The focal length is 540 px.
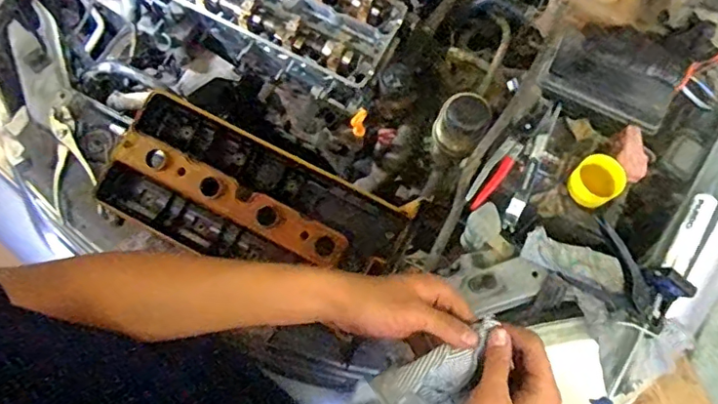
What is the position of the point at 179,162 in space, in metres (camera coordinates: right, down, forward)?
(-0.263, -0.058, 0.799)

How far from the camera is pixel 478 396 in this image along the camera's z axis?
48.6 centimetres

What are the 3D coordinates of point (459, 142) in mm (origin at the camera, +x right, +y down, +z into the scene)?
(167, -97, 898)

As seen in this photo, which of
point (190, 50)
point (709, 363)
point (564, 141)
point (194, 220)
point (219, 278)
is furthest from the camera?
point (709, 363)

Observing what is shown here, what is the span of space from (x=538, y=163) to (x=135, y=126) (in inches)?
24.99

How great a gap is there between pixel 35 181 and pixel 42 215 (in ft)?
0.224

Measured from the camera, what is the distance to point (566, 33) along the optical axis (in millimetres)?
896

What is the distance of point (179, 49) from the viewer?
114.9 cm

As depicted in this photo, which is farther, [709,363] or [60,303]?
[709,363]

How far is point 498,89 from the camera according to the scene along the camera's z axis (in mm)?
1038

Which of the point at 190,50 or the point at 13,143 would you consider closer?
the point at 13,143

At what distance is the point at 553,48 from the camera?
894 millimetres

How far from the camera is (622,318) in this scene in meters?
0.774

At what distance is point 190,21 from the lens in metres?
1.079

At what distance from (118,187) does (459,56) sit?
0.700 m

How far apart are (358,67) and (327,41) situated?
7.2cm

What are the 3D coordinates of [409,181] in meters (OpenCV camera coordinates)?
(0.104, -0.044, 1.130)

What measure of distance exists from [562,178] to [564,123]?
0.309 ft

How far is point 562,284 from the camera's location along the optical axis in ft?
2.673

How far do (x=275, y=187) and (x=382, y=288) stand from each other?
1.271ft

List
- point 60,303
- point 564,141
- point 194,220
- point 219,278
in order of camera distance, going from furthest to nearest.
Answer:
point 564,141 → point 194,220 → point 219,278 → point 60,303

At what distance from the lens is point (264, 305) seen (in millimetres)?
489

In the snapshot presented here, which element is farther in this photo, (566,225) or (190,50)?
(190,50)
